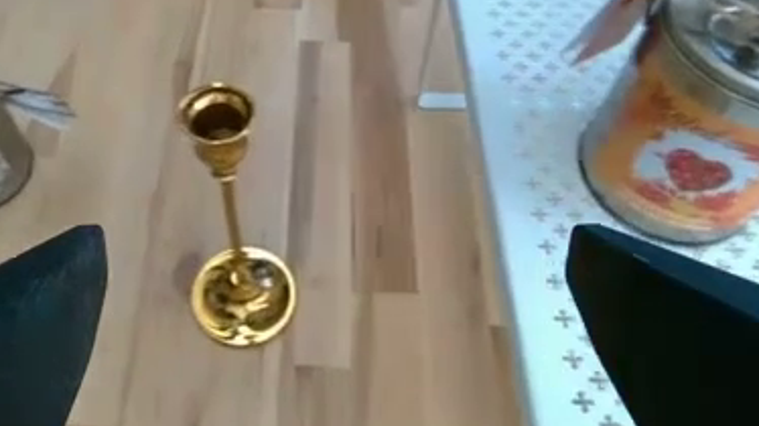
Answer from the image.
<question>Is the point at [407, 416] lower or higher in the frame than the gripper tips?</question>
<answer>lower</answer>
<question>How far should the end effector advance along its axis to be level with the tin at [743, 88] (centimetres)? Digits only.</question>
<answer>11.1</answer>
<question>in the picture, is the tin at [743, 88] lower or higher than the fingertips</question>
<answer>higher</answer>
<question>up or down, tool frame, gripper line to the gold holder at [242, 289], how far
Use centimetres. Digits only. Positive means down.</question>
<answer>17.9</answer>
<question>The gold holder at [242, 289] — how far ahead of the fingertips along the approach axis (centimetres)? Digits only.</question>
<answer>25.5</answer>
